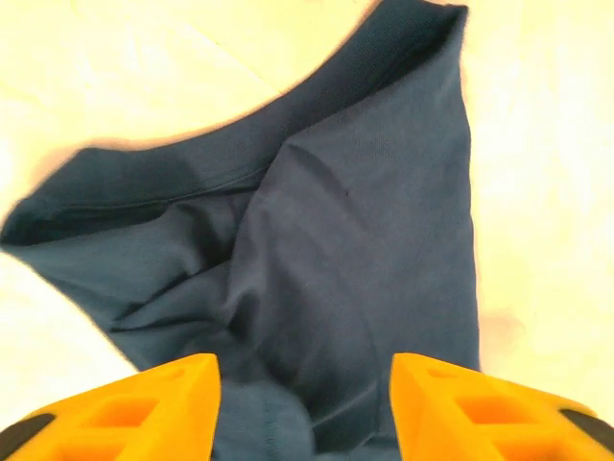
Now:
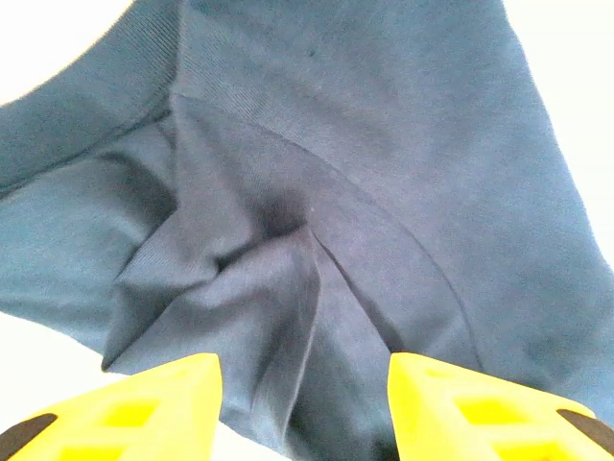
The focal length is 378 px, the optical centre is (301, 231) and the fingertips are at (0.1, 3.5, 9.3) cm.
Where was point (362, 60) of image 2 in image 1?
[375, 207]
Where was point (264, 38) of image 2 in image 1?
[323, 178]
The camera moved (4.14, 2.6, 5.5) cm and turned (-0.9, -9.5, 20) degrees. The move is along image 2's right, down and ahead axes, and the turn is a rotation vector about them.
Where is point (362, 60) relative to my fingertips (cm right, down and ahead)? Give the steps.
Match in image 1: (375, 207)
Lens distortion: small
With the camera's turn undone = (375, 207) rotated by (0.9, 9.5, -20) degrees = (427, 164)
Parallax in y = 164 - 60 = 104 px
Pixels from centre = 164 - 231 = -67 px
Depth = (focal length * move down - pixels from centre * move ahead) / parallax = (378 * 2.6 - (-67) * 5.5) / 104 = (982.8 - (-368.5)) / 104 = 1351.3 / 104 = 13.0 cm
Right of the camera = (x - centre x) * depth / focal length = (362 - 301) * 13.0 / 378 = 2.1 cm
Down from the camera = (y - centre y) * depth / focal length = (60 - 231) * 13.0 / 378 = -5.9 cm
Offset = (right, down, depth) - fingertips = (2.1, -5.9, 13.0) - (0.1, 3.5, 9.3) = (2.0, -9.4, 3.7) cm
Between the fingers? no
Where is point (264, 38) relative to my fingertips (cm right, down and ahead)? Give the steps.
Match in image 1: (323, 178)
Lens distortion: small
With the camera's turn undone = (323, 178) rotated by (0.9, 9.5, -20) degrees = (365, 156)
Parallax in y = 156 - 38 = 118 px
Pixels from centre = 156 - 231 = -75 px
Depth = (focal length * move down - pixels from centre * move ahead) / parallax = (378 * 2.6 - (-75) * 5.5) / 118 = (982.8 - (-412.5)) / 118 = 1395.3 / 118 = 11.8 cm
Right of the camera = (x - centre x) * depth / focal length = (264 - 301) * 11.8 / 378 = -1.2 cm
Down from the camera = (y - centre y) * depth / focal length = (38 - 231) * 11.8 / 378 = -6.0 cm
Offset = (right, down, depth) - fingertips = (-1.2, -6.0, 11.8) - (0.1, 3.5, 9.3) = (-1.3, -9.5, 2.5) cm
Between the fingers? no
